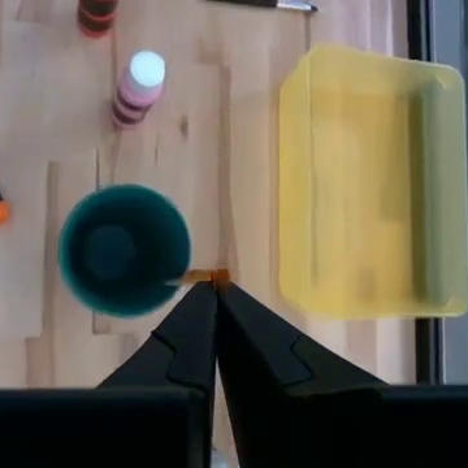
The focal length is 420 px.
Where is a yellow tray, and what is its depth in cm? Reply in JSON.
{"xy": [375, 182], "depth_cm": 47.6}
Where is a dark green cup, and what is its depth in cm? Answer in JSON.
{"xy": [121, 251], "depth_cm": 38.8}
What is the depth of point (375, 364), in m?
0.462
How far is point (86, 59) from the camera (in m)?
0.394
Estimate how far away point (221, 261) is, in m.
0.419
